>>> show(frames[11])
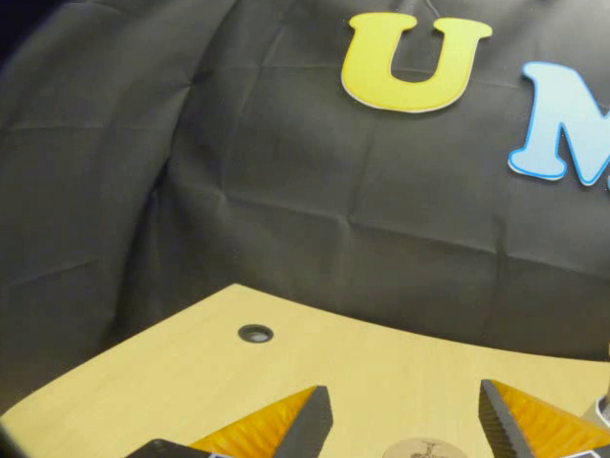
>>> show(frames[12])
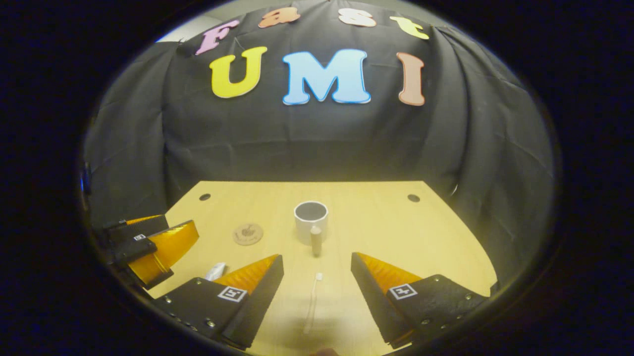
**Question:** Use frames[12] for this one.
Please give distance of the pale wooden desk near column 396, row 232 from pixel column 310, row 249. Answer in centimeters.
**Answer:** 24.4 centimetres.

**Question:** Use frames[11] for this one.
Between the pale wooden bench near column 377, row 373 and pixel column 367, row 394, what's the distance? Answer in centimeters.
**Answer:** 6.4 centimetres.

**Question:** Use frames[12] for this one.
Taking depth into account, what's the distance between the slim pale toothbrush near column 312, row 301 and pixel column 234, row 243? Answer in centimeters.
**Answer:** 26.1 centimetres.

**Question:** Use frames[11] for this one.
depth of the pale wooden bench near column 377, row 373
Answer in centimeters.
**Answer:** 44.0 centimetres.

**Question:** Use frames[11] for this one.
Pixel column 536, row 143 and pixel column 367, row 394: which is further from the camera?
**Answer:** Pixel column 536, row 143.

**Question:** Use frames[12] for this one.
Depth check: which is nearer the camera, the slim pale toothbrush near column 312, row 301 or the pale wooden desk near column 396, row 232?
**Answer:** The slim pale toothbrush.

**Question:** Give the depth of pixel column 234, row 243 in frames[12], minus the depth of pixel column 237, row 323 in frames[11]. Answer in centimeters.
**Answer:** -21.3 centimetres.

